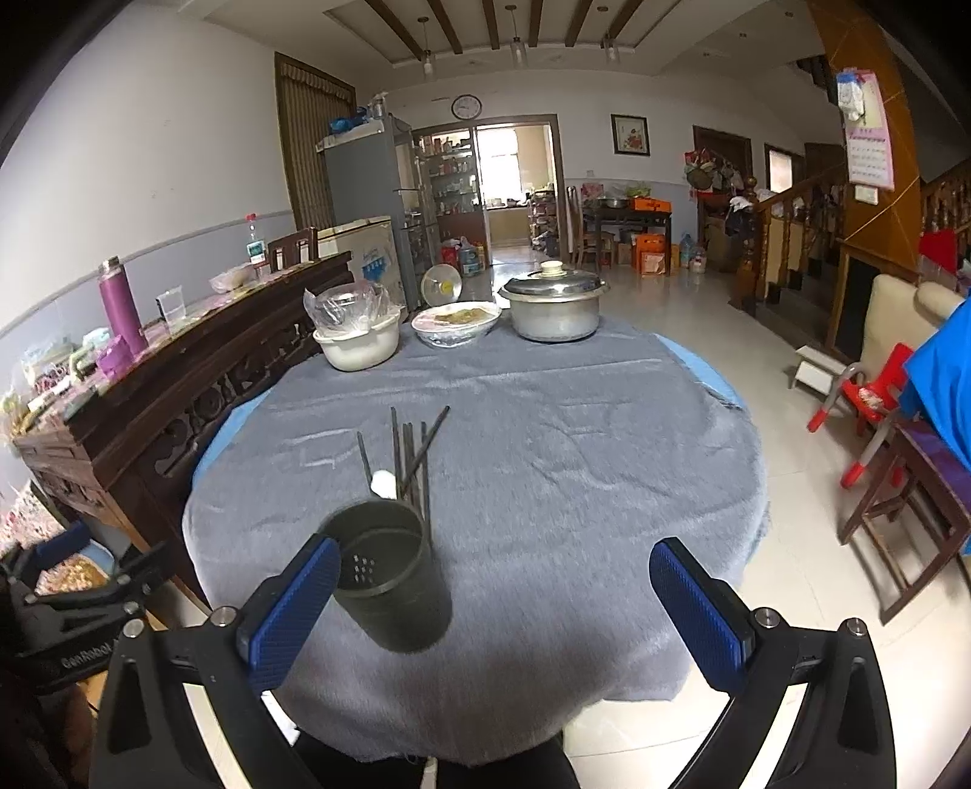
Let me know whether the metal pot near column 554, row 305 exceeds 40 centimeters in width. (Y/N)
N

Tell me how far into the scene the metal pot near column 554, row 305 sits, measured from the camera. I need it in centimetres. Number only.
63.7

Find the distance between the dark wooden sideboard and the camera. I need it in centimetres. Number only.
44.6

